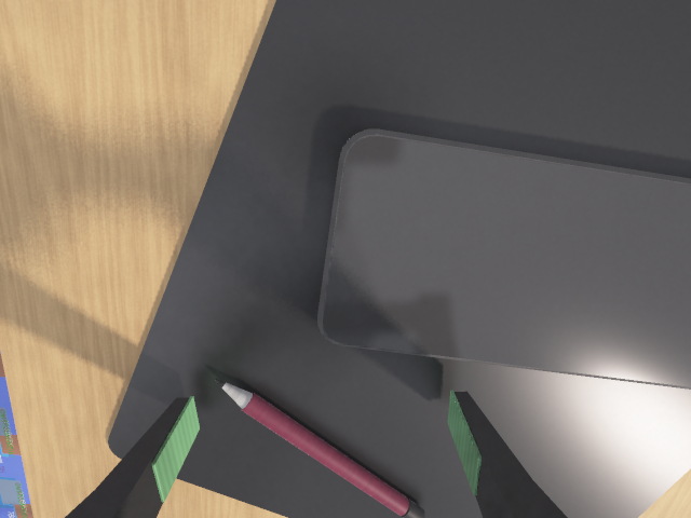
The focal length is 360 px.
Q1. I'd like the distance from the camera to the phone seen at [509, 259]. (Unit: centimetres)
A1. 11.5 cm

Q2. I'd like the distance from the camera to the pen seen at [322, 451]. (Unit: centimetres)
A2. 14.2 cm

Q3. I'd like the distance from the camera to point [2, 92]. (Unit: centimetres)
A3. 10.7 cm

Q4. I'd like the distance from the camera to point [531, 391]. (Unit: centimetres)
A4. 14.1 cm

